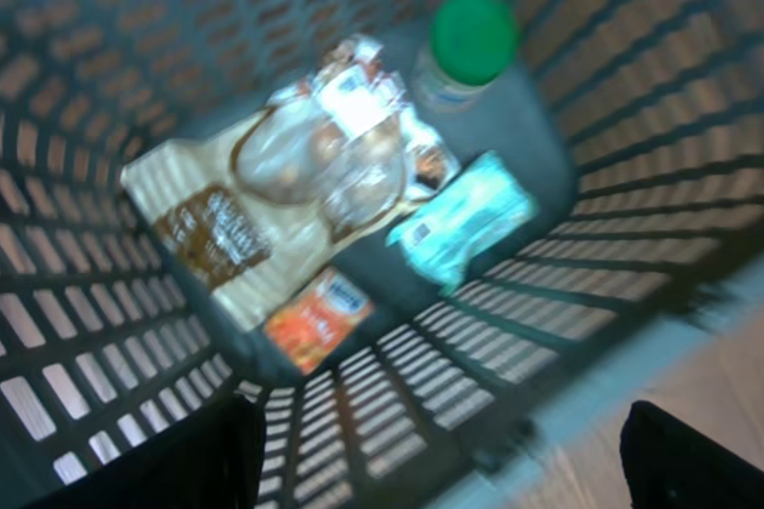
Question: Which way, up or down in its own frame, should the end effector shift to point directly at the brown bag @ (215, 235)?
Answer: down

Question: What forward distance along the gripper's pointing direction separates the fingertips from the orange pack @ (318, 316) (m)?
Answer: roughly 0.240 metres

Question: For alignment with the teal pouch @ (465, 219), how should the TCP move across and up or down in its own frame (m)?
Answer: 0.024 metres to the right, then 0.077 metres down

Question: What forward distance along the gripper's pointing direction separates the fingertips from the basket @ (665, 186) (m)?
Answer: roughly 0.258 metres

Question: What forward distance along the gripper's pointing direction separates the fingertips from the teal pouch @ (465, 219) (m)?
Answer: roughly 0.308 metres

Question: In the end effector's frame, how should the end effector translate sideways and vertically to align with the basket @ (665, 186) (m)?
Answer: 0.168 metres to the right, then 0.031 metres down

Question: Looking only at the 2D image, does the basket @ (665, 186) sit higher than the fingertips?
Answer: yes

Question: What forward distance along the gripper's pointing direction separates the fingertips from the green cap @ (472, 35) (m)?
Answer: roughly 0.316 metres

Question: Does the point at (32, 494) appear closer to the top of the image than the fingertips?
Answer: no

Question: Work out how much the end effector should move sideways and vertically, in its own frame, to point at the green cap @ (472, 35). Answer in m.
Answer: 0.026 metres to the right, then 0.069 metres up

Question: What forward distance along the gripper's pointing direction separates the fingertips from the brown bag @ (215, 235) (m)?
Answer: roughly 0.256 metres

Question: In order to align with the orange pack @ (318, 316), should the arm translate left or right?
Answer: left

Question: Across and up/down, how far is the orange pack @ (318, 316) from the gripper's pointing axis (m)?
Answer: 0.095 metres to the left, then 0.133 metres down

